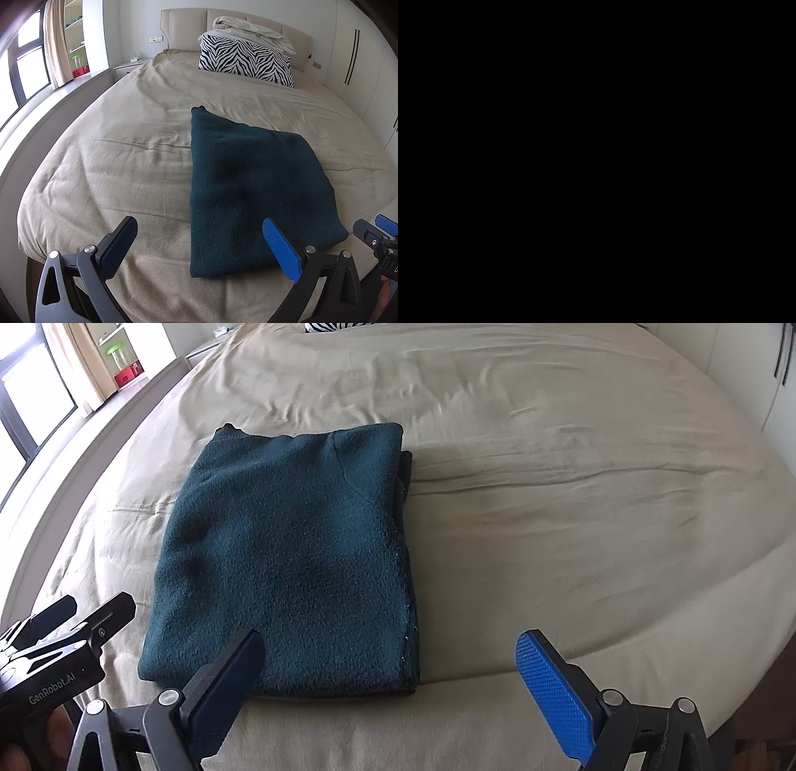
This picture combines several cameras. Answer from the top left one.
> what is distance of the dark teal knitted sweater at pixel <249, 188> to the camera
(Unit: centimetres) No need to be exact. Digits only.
19
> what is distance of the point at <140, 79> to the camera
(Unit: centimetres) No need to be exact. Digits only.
56
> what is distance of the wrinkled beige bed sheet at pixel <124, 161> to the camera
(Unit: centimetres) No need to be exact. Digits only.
25
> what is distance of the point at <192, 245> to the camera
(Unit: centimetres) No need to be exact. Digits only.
16
